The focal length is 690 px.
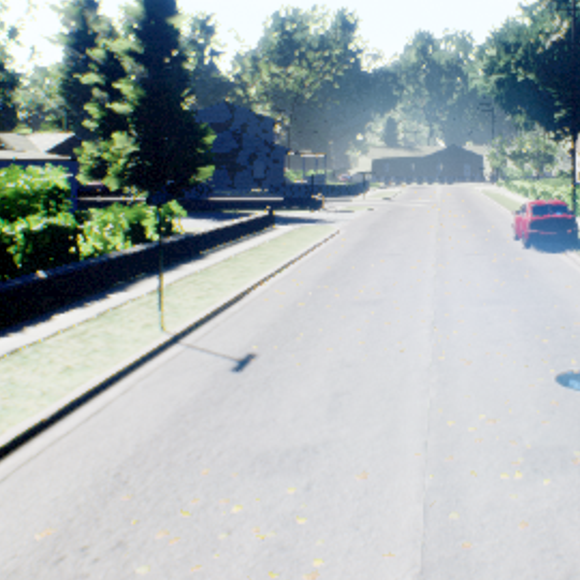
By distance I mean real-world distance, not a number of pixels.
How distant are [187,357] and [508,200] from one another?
1816 inches

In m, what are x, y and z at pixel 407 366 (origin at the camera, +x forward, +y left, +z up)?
(10.29, -1.79, -1.11)

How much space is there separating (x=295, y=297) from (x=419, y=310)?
10.7ft

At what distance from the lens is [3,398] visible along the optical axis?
32.2 feet

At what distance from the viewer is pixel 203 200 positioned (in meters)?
49.2

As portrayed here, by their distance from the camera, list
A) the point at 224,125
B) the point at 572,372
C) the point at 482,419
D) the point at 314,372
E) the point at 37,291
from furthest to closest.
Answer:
the point at 224,125, the point at 37,291, the point at 314,372, the point at 572,372, the point at 482,419

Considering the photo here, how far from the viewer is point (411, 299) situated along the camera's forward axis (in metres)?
15.2

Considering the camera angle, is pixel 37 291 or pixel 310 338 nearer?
pixel 310 338

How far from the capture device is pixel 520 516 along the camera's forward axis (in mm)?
5820

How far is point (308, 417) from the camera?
8.54 m

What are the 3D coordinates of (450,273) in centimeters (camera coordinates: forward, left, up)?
(1846, -442, 44)

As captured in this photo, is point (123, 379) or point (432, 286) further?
point (432, 286)

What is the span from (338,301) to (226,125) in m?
66.0

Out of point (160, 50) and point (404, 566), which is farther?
point (160, 50)

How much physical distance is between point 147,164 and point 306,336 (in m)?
38.3

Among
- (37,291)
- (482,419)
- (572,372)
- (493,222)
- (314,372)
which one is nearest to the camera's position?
(482,419)

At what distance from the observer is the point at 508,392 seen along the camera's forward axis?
8.85m

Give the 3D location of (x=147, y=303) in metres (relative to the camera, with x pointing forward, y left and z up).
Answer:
(15.62, 2.80, -0.19)

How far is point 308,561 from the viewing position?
18.3ft

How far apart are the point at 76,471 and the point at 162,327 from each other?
544 cm

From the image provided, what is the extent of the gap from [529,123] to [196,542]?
6089 cm

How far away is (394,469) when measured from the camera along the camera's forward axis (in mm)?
6956

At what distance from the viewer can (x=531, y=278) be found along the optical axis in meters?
17.3
